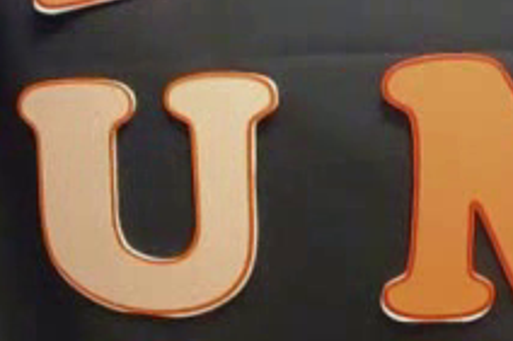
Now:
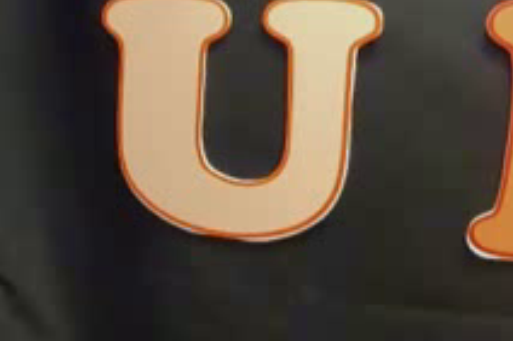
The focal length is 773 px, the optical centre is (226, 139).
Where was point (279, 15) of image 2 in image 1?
[179, 96]
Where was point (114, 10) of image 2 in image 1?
[27, 100]
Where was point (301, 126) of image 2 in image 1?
[209, 203]
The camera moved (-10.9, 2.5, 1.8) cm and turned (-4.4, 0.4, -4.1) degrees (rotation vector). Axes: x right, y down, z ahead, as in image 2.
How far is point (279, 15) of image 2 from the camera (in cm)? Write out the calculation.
In image 1: (179, 96)
Lens distortion: too large to triangulate
Estimated depth ≈ 83.9 cm
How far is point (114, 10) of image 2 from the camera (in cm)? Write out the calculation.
In image 1: (27, 100)
Lens distortion: too large to triangulate
Estimated depth ≈ 90.1 cm
